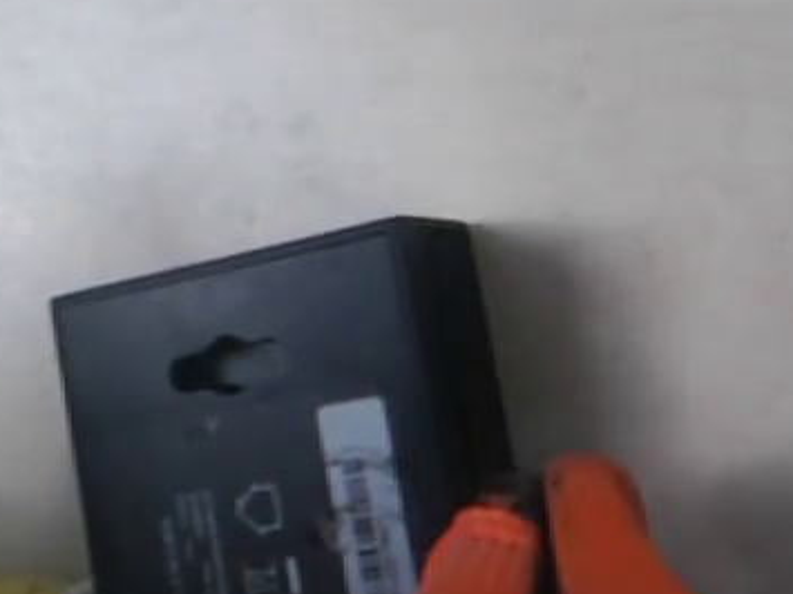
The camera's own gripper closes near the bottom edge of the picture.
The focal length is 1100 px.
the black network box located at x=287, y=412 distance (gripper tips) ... 3.5 cm
